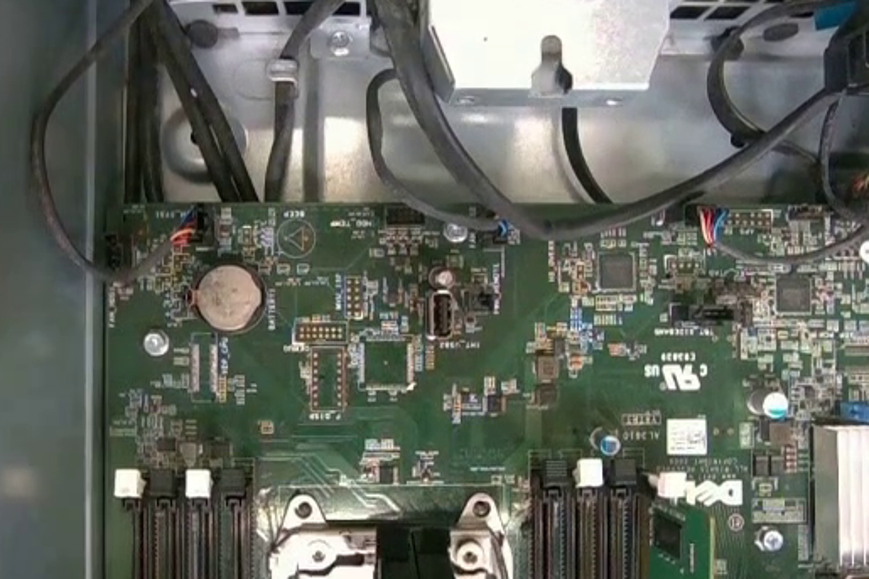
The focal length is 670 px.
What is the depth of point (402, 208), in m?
0.210
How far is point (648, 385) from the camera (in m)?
0.213
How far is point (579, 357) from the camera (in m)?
0.212
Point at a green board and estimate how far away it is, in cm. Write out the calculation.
Pixel: (572, 348)
Edge pixels: (107, 430), (809, 443)
Apparent span = √((809 - 107)² + (443 - 430)²) = 702 px
Real span ≈ 22.4 cm
Distance = focal length · real span / apparent span = 670 · 22.4 / 702 = 21.4 cm
